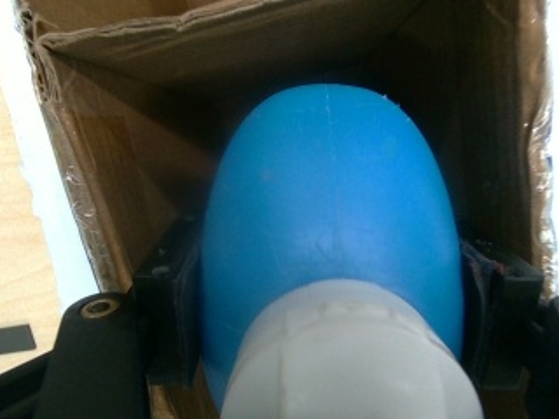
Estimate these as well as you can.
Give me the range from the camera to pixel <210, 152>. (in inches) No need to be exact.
8 inches

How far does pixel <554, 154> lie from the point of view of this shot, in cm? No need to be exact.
23 centimetres

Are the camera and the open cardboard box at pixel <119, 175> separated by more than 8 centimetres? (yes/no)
yes

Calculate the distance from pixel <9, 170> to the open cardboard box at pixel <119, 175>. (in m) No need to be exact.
0.24 metres

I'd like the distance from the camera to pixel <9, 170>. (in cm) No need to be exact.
27 centimetres

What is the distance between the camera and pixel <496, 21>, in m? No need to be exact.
0.08 metres

